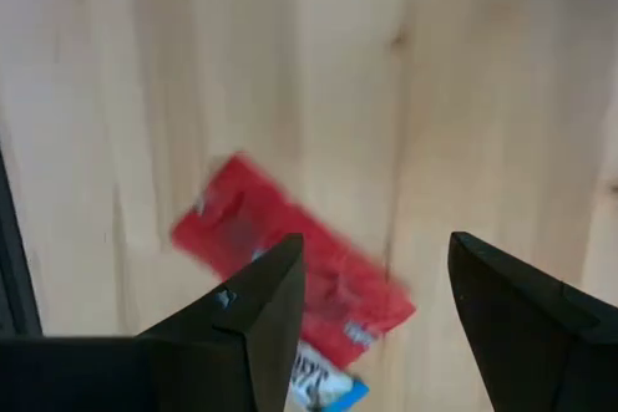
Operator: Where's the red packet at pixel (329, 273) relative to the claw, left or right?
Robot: left
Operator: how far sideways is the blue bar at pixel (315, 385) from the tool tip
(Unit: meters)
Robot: left 0.027
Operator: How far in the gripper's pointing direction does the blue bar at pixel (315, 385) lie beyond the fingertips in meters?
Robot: 0.058
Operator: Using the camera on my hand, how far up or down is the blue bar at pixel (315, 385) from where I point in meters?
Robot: down 0.107
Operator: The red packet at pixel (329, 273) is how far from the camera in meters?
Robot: 0.196
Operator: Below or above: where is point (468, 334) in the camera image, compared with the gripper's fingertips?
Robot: below
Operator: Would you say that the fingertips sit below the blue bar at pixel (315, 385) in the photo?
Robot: no
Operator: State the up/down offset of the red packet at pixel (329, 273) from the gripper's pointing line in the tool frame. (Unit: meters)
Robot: down 0.052
